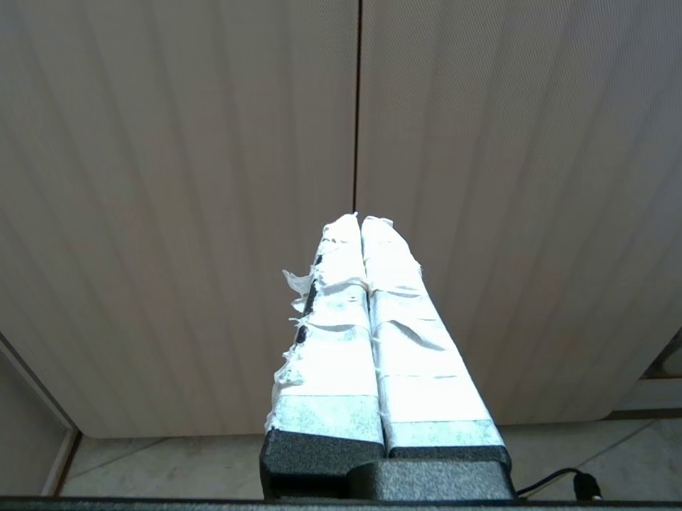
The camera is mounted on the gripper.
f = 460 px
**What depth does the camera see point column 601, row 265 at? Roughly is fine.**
Close to 50 cm.

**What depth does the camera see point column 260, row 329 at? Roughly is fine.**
Close to 55 cm.

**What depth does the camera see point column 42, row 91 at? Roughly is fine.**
Close to 33 cm.

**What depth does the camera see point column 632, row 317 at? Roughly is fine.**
Close to 57 cm.

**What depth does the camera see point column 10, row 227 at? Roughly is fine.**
Close to 42 cm.

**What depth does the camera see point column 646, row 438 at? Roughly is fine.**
Close to 77 cm.

